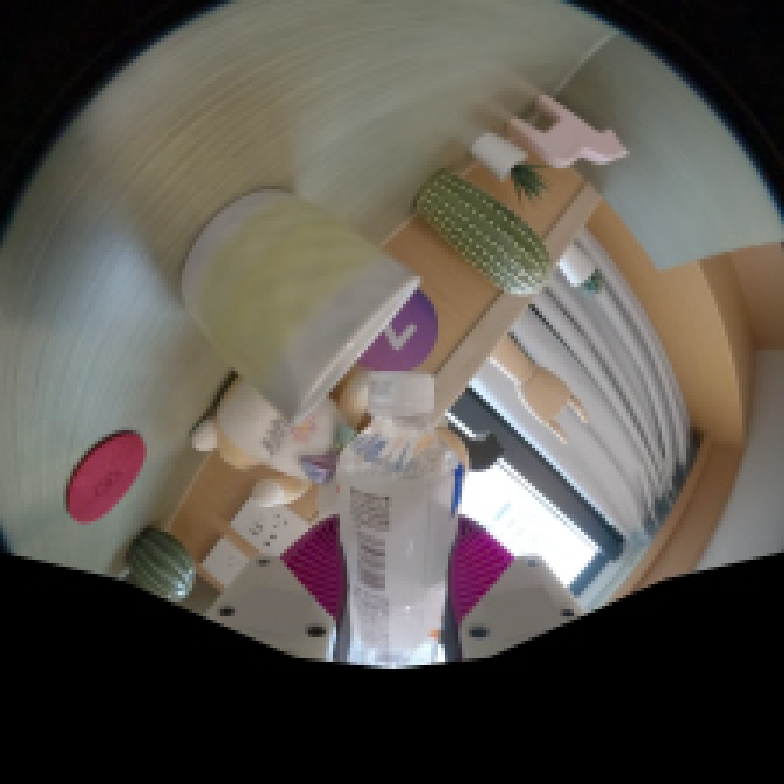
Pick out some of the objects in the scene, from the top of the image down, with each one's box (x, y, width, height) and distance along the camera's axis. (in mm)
- green cactus: [413, 172, 140, 126], 286 mm
- pale yellow cup: [182, 189, 238, 235], 97 mm
- white curtain: [472, 231, 221, 311], 792 mm
- purple round coaster: [357, 290, 81, 81], 369 mm
- wooden hand model: [490, 336, 98, 108], 494 mm
- white power socket: [231, 500, 77, 56], 354 mm
- white power socket: [203, 539, 45, 49], 352 mm

